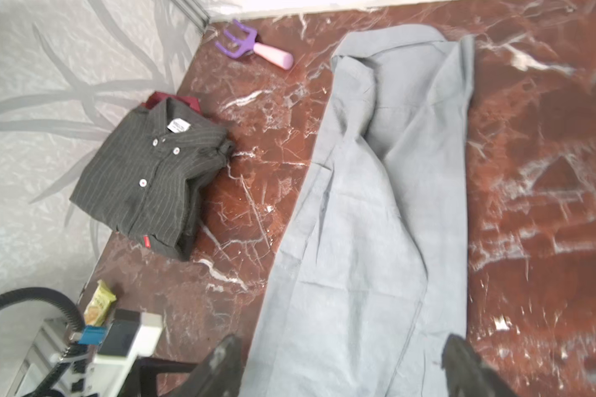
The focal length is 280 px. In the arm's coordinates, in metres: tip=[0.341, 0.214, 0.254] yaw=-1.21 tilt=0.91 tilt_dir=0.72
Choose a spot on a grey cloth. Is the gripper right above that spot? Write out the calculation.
Grey cloth: pixel (364, 304)
Going straight down, the gripper lands at: (430, 313)
Gap right in the picture ~ -0.073 m
Gap up in the picture ~ 0.008 m
Picture right, in the arm's axes = (cos(yaw), sin(yaw)) = (cos(-1.21), sin(-1.21)) = (0.353, -0.936)
Picture up, in the arm's axes = (-sin(yaw), cos(yaw)) = (0.936, 0.353)
Move = gap right * picture right + gap up * picture up = -0.073 * (0.353, -0.936) + 0.008 * (0.936, 0.353) = (-0.018, 0.071) m
New position = tip + move = (0.341, 0.214) + (-0.018, 0.071) = (0.323, 0.285) m
Distance to move = sqrt((-0.018)**2 + 0.071**2) = 0.073 m
Lined up (within 0.02 m)? 0.073 >= 0.02, so no
